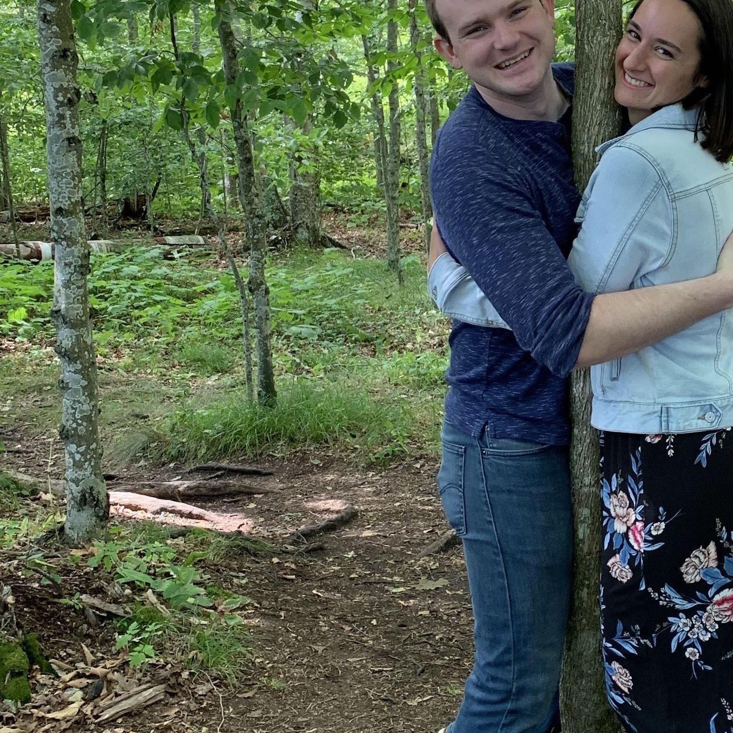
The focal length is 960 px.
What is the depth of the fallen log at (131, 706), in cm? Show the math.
Endpoints: (95, 719), (166, 686)
Actual span: about 29.8 cm
Span in the image = sqrt((166 - 95)^2 + (719 - 686)^2) = 78 px
Distance = focal length * actual span / span in the image = 960 * 29.8 / 78 = 366.8 cm
